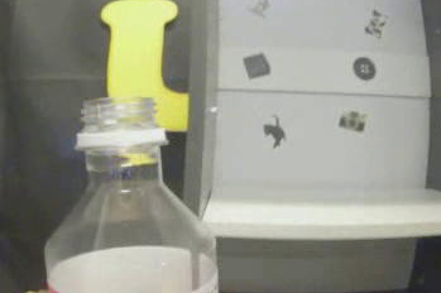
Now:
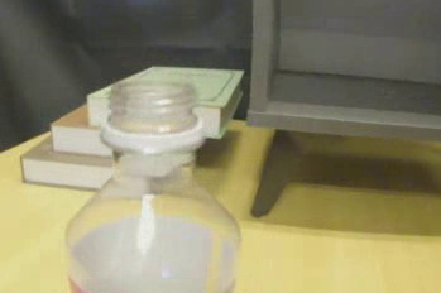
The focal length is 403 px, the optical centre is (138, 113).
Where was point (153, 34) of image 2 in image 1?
hidden
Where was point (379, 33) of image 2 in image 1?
[308, 256]
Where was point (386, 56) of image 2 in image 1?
[313, 276]
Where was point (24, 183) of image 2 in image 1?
out of view
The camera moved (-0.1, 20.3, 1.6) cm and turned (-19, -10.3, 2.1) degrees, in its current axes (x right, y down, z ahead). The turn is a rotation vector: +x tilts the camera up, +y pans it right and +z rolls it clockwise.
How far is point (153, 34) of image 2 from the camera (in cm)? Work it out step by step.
In image 1: hidden, so can't triangulate
Depth ≈ 91.0 cm
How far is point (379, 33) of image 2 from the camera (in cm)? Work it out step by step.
In image 1: (308, 256)
Lens distortion: too large to triangulate
Depth ≈ 54.6 cm
